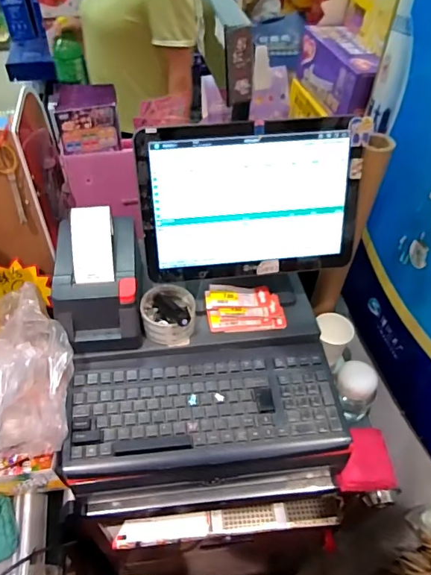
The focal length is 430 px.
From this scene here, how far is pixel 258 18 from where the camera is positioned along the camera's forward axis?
91.96 inches

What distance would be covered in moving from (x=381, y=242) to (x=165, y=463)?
52.1cm

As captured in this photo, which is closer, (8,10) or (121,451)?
(121,451)

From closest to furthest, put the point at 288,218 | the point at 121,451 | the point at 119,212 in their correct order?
the point at 121,451, the point at 288,218, the point at 119,212

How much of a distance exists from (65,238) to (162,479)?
37.3 centimetres

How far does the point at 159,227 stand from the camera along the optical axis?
0.58 meters

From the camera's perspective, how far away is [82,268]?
2.010 ft

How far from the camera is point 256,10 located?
2.39 metres

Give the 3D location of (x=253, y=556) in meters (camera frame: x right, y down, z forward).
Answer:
(0.104, 0.745, 1.132)

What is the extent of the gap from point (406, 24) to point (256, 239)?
406 millimetres

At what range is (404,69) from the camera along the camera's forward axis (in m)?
0.70

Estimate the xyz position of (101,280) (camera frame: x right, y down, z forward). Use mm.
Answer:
(-166, -7, 616)

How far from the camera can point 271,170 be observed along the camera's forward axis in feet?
1.91

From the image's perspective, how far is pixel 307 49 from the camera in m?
1.01

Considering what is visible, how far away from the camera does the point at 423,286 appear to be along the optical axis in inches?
26.55

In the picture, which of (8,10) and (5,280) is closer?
(5,280)

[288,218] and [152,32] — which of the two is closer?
[288,218]

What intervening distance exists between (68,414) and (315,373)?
14.03 inches

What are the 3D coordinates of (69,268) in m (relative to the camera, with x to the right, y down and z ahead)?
(-0.211, -0.025, 0.611)

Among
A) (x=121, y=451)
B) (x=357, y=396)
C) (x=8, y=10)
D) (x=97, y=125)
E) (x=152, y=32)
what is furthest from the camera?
(x=8, y=10)

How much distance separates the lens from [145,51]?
1.35 metres

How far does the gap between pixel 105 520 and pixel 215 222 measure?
0.59 m

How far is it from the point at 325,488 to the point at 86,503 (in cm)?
37.3
